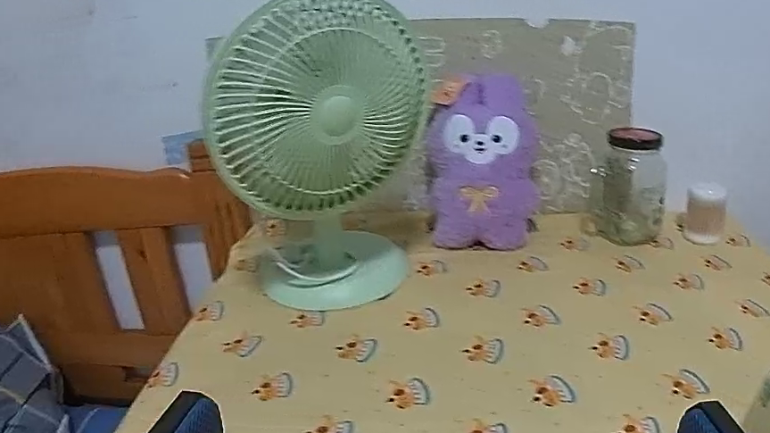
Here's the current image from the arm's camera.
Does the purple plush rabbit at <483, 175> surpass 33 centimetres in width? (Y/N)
N
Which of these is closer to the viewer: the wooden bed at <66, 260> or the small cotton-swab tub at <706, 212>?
The small cotton-swab tub, I think.
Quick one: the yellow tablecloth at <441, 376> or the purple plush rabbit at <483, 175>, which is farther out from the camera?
The purple plush rabbit is farther.
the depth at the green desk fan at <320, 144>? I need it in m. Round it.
Depth: 0.46 metres.
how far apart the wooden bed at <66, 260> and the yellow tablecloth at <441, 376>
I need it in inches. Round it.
29 inches
